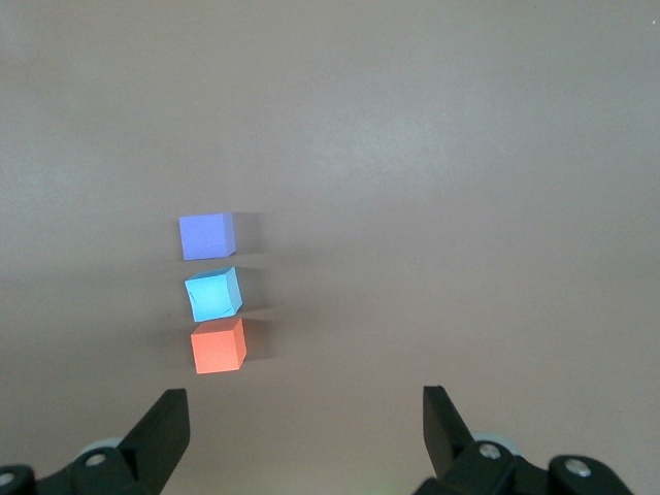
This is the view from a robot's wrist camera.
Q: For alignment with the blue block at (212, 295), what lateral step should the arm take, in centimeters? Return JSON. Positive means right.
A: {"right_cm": -15.3}
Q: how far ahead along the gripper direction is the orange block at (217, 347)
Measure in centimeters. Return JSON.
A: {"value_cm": 39.6}
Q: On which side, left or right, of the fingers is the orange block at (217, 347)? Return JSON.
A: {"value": "left"}
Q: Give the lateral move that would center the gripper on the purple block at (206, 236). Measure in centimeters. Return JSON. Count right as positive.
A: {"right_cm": -15.9}
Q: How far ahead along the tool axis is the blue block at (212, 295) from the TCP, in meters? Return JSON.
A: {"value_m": 0.393}
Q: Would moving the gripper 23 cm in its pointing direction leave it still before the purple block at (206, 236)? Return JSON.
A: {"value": true}
